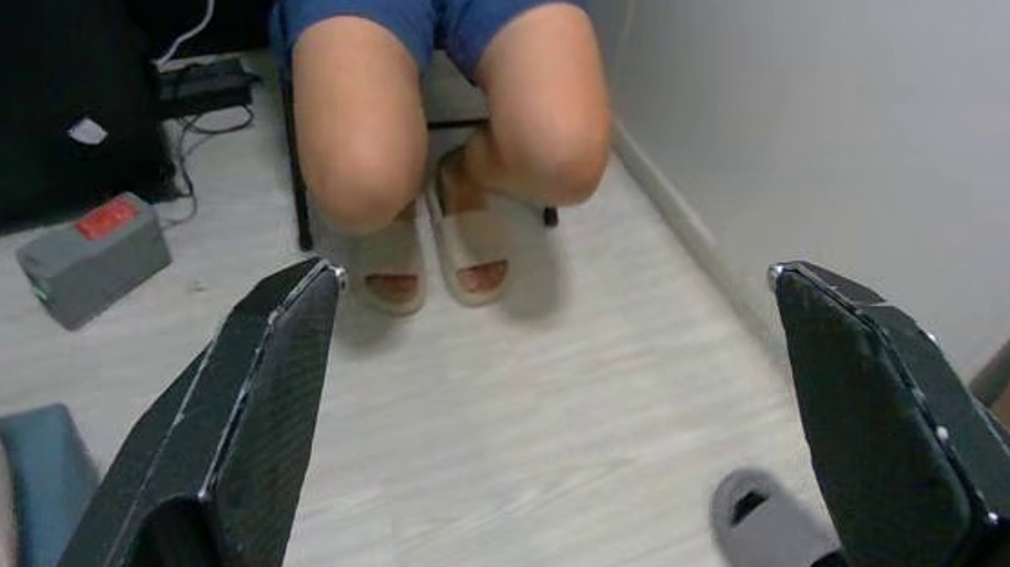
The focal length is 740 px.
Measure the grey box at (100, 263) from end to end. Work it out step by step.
Actual span: about 12.8 cm
Edges: (78, 221), (118, 298)
Span in pixels = sqrt((118 - 78)^2 + (298 - 221)^2) = 87 px
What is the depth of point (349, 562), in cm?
84.4
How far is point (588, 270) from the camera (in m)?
1.200
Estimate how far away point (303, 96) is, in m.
0.788
